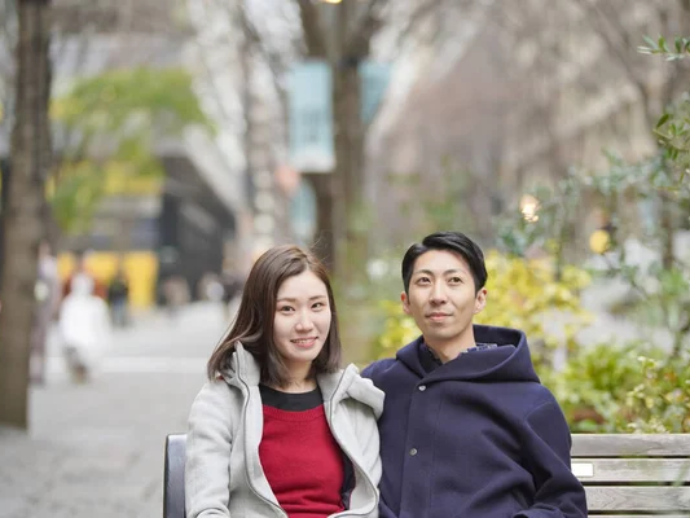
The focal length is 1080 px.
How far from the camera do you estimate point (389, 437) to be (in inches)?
131

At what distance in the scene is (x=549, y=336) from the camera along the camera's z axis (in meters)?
7.84

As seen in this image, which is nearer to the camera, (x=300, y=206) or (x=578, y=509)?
(x=578, y=509)

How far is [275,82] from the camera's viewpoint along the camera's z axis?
57.5 ft

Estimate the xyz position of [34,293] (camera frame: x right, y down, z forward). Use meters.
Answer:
(-2.81, 0.31, 9.77)

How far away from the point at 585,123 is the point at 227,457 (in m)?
40.3

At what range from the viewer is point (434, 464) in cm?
318

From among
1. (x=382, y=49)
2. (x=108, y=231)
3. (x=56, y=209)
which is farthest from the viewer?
(x=108, y=231)

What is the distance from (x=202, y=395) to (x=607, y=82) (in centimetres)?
2275

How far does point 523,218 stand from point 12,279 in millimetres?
5047

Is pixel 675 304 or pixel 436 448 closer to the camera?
pixel 436 448

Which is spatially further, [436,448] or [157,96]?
[157,96]

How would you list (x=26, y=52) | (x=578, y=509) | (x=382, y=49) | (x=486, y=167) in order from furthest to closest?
1. (x=486, y=167)
2. (x=382, y=49)
3. (x=26, y=52)
4. (x=578, y=509)

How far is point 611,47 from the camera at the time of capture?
1498 cm

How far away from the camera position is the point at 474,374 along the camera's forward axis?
126 inches

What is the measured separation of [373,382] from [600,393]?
3.62 metres

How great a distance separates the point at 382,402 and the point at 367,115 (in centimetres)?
1060

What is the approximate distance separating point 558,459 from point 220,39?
17747mm

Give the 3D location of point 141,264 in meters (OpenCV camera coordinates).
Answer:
(-8.89, 0.26, 47.28)

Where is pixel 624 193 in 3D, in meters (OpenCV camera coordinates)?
(1.90, -0.44, 7.32)

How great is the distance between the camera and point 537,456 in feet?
10.2

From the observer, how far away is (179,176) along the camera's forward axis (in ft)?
166

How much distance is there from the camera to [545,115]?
81.9ft
